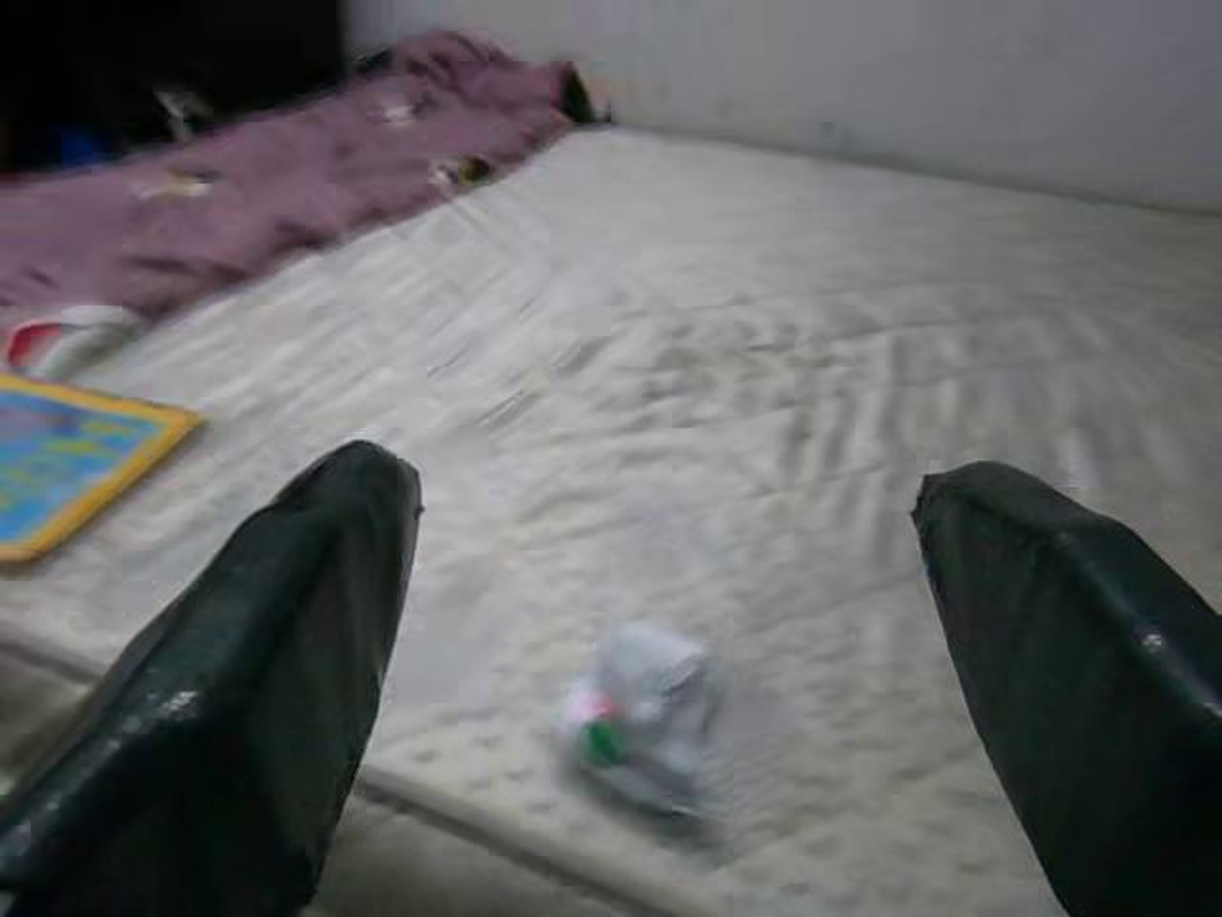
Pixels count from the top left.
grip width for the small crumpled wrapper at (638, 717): 7 cm
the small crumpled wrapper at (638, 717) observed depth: 35 cm
